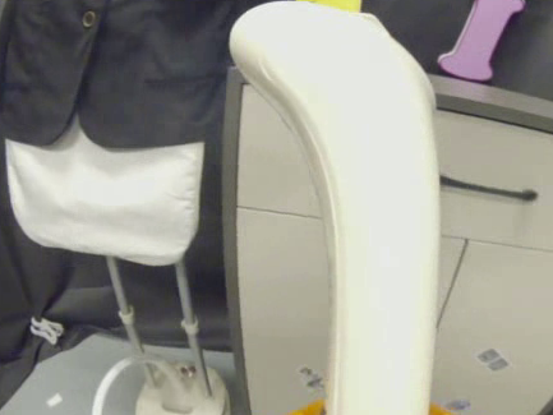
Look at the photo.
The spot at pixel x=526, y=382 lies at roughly 51cm from the camera.
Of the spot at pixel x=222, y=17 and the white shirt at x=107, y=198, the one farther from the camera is the white shirt at x=107, y=198.
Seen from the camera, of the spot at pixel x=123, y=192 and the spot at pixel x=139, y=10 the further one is the spot at pixel x=123, y=192.
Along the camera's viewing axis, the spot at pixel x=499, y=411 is 56cm out.
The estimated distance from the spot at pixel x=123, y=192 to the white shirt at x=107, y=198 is 3cm.
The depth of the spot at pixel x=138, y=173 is 52cm.
